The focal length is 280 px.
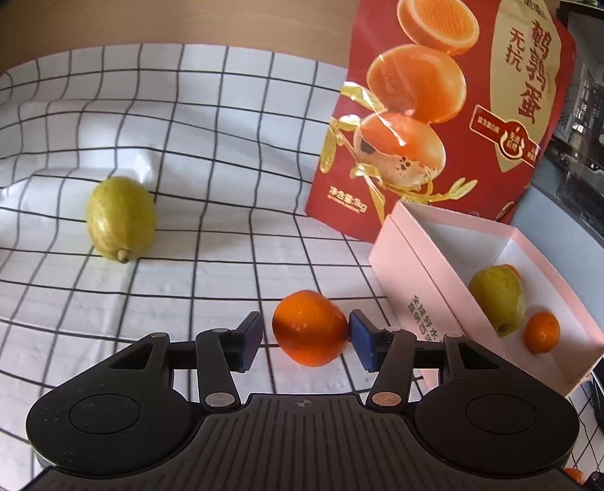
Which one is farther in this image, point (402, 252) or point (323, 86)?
point (323, 86)

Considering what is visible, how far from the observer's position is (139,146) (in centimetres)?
20.4

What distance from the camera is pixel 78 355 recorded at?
0.119m

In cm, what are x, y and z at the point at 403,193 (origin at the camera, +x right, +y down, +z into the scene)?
(9.3, -5.0, 24.6)

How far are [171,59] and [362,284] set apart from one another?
0.951 feet

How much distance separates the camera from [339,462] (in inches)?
1.64

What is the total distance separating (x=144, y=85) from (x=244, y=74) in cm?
10.9

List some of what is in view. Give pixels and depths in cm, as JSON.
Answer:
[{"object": "mandarin", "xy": [310, 328], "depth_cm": 12.9}, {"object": "cloth", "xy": [211, 211], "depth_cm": 24.9}]

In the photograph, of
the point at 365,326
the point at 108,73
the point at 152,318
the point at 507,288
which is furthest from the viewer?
the point at 108,73

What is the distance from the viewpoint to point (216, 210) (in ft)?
0.825

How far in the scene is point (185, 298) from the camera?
0.180 m

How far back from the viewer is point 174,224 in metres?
0.233

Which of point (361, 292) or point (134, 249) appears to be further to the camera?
point (361, 292)

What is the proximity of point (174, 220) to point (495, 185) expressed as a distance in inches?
12.39

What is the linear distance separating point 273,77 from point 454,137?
187 millimetres

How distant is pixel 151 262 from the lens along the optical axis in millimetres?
196

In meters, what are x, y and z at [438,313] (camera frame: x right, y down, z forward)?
(0.087, 0.042, 0.163)

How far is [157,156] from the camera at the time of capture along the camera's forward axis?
21.3 cm
